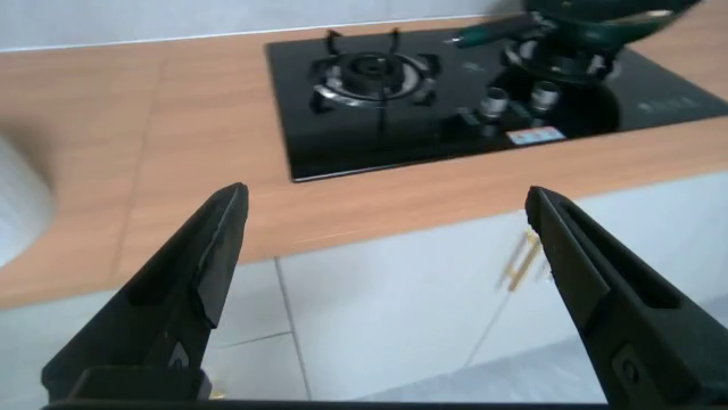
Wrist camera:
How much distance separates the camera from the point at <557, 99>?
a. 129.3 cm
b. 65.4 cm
b
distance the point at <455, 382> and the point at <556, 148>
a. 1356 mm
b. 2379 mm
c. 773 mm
c
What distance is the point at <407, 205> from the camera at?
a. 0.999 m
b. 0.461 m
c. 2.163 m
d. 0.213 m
b
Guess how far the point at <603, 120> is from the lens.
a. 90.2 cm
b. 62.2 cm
b
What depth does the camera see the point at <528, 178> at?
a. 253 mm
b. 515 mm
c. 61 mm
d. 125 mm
b
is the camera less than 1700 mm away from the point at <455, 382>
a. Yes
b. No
a
